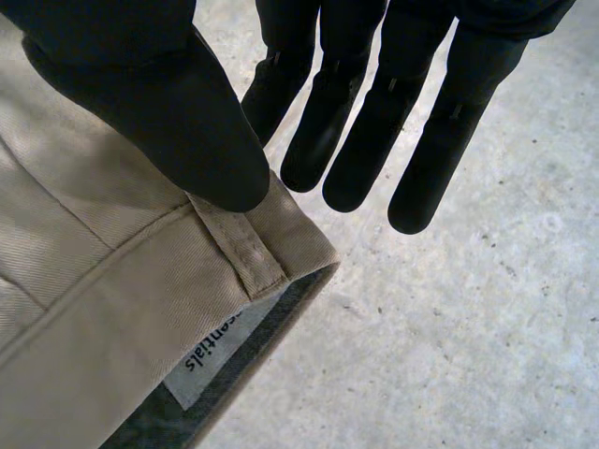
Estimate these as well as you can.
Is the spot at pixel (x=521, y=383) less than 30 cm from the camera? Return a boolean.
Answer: False
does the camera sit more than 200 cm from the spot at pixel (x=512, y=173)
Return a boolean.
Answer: False
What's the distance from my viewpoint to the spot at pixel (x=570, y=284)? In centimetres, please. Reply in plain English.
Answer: 72.0 cm.
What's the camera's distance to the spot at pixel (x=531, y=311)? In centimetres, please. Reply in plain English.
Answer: Somewhere near 70.5 cm.
